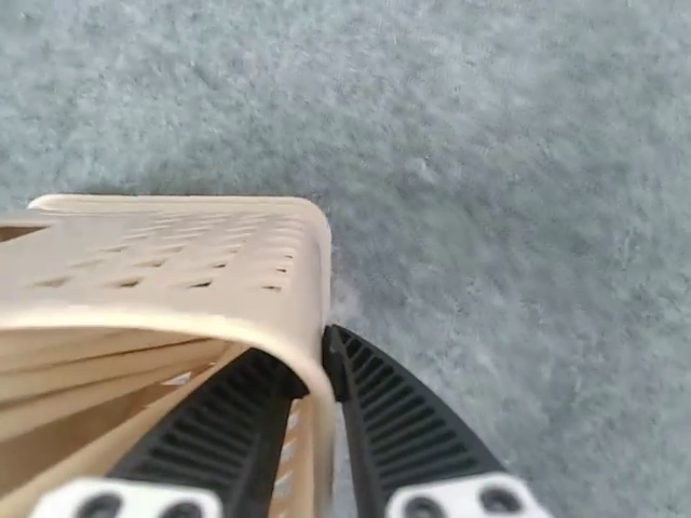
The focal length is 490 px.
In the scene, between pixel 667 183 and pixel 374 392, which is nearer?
pixel 374 392

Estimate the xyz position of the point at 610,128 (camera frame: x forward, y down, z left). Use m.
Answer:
(0.264, -0.071, -0.138)

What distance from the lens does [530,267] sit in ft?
0.875

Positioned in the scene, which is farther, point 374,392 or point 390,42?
point 390,42

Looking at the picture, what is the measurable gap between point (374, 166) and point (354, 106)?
3.5 cm

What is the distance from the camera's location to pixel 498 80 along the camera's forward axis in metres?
0.264

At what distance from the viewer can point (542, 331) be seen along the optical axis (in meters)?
0.265

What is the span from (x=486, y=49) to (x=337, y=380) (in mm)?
218

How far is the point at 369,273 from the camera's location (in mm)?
258

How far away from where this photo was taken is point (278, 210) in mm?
250

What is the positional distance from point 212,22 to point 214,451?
9.56 inches

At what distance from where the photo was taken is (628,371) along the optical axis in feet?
0.875

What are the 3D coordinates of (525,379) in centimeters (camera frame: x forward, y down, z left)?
(26.0, 6.4, -9.1)

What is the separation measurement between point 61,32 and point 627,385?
1.153 ft

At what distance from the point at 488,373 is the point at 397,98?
0.156 metres

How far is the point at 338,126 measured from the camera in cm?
26.5

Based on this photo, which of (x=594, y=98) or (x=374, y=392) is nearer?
(x=374, y=392)

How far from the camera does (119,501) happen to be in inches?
2.78

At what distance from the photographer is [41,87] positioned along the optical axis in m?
0.245

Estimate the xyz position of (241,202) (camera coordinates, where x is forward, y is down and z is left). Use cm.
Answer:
(25.4, -3.0, 5.9)

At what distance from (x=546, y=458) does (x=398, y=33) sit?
0.790 ft
